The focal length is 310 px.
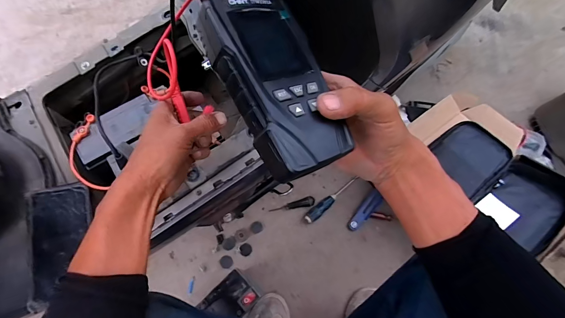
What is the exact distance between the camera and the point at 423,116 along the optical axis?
75.6cm

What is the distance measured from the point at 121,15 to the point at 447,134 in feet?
3.465

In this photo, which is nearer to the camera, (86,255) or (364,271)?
(86,255)

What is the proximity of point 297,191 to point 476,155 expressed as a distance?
0.430 m

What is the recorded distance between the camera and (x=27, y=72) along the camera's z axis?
97.9 cm

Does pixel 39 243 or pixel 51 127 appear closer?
pixel 39 243

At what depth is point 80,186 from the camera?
0.460m

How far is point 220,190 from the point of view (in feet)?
1.598

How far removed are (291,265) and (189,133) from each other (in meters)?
0.524

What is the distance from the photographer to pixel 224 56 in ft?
0.770

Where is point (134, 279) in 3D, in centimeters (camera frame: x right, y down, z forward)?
(-14.2, 11.5, 29.4)

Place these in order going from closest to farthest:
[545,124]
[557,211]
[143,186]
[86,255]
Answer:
[86,255] → [143,186] → [557,211] → [545,124]

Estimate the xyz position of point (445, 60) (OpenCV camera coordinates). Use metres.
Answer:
(0.517, -0.312, 0.973)

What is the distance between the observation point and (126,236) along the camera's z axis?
29.8cm

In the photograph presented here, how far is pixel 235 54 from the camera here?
0.231 metres

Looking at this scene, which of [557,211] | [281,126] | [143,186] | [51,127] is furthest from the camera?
[557,211]

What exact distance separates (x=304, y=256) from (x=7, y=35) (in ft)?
3.907

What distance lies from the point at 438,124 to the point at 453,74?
1.114ft

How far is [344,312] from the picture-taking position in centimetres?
71.8

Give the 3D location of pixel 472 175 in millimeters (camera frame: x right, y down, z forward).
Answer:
(416, 35, 672)

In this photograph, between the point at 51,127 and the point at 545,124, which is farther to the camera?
the point at 545,124

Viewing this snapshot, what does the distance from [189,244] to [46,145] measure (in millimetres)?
391

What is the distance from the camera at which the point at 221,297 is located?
57.8cm
